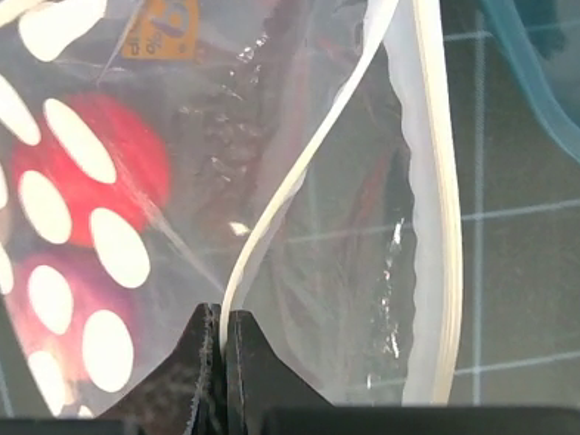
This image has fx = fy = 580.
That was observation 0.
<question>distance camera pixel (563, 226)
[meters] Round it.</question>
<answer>0.38 m, roughly.</answer>
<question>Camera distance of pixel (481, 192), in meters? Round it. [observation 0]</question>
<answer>About 0.37 m from the camera.</answer>
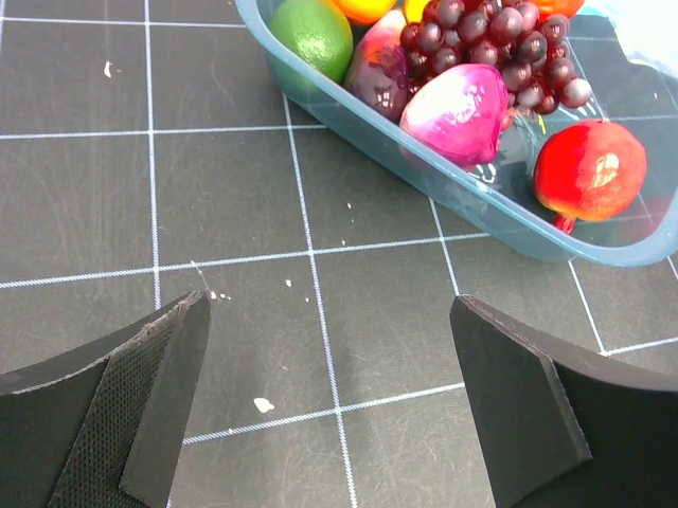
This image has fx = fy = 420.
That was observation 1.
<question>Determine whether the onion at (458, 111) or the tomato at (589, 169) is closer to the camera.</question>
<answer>It looks like the onion is nearer.</answer>
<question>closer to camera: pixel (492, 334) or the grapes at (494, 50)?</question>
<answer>The closer one is pixel (492, 334).</answer>
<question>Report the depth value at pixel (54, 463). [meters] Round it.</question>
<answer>The camera is 0.07 m from pixel (54, 463).</answer>
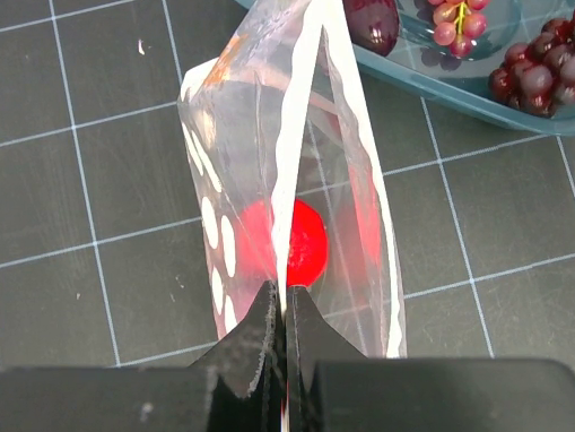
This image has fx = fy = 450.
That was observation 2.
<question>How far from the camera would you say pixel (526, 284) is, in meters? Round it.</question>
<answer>Roughly 0.37 m from the viewpoint.</answer>
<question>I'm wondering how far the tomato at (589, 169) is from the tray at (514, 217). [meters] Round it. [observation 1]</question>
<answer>Approximately 0.09 m.</answer>
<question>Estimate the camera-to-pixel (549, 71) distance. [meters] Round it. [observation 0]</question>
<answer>Close to 0.36 m.</answer>
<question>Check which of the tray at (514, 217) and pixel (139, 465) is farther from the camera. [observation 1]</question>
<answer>The tray at (514, 217) is further.</answer>
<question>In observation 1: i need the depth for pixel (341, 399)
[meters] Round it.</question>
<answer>Depth: 0.27 m.</answer>
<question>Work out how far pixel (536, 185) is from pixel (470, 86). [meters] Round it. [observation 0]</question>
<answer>Somewhere around 0.08 m.</answer>
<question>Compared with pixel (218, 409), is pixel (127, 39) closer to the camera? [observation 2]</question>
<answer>no</answer>
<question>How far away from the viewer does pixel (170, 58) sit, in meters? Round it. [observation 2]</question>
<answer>About 0.41 m.</answer>
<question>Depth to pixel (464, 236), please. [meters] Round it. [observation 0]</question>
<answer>Roughly 0.37 m.</answer>
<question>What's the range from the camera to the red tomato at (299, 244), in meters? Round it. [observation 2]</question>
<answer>Estimated at 0.32 m.</answer>
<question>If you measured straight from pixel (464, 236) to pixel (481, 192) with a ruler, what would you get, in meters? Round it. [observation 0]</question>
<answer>Roughly 0.03 m.</answer>
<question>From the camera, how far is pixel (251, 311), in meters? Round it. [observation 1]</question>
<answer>Depth: 0.27 m.</answer>
